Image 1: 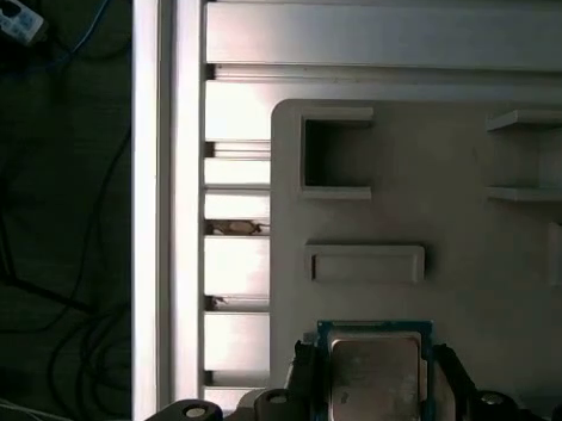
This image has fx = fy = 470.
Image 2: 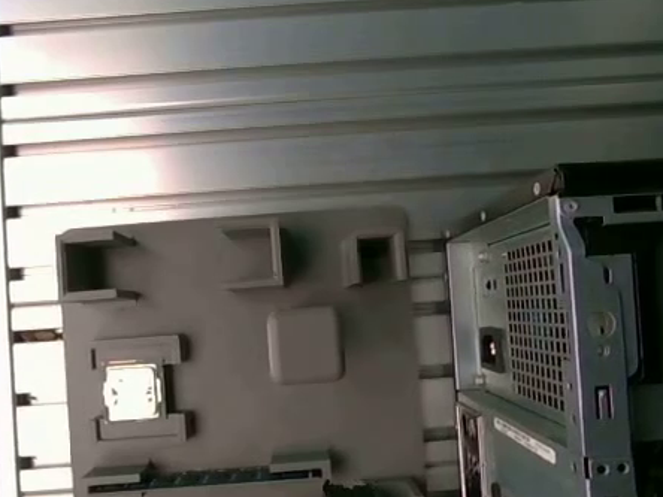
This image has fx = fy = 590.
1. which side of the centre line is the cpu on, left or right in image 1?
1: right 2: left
1: right
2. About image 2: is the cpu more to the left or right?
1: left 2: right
1: left
